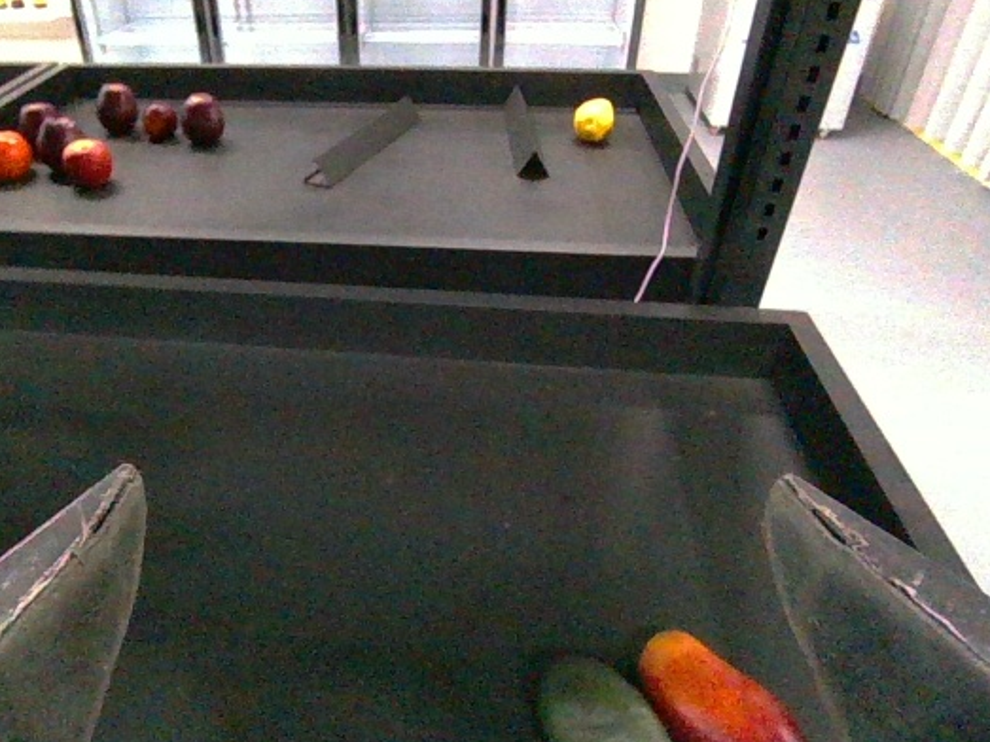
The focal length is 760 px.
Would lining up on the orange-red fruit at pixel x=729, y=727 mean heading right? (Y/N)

Y.

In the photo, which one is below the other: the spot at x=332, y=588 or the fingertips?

The spot at x=332, y=588.

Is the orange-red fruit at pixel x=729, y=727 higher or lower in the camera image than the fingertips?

Lower.

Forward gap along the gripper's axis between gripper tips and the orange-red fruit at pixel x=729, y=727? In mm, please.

189 mm.

